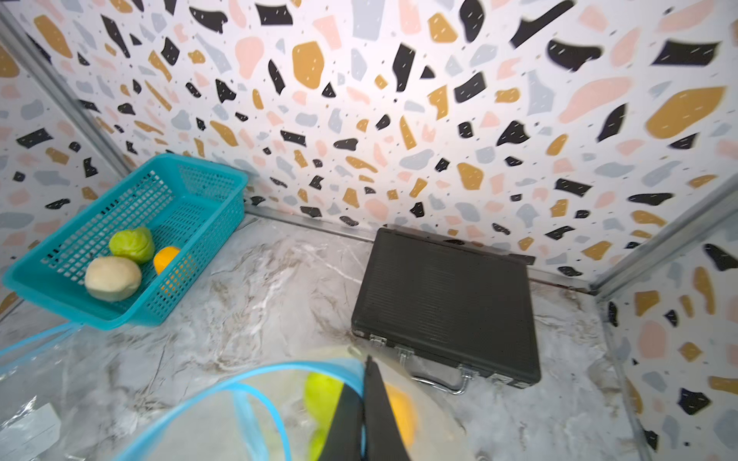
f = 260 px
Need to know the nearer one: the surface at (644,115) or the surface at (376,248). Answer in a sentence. Of the surface at (644,115) and the surface at (376,248), the lower depth value goes to the surface at (644,115).
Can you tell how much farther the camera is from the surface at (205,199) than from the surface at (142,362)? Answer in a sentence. The additional distance from the camera to the surface at (205,199), beyond the surface at (142,362), is 0.212 m.
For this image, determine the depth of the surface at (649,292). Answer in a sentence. From the look of it, the surface at (649,292) is 0.460 m from the camera.
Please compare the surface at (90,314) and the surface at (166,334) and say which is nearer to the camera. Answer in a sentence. Measured from the camera, the closer of the surface at (90,314) and the surface at (166,334) is the surface at (90,314).
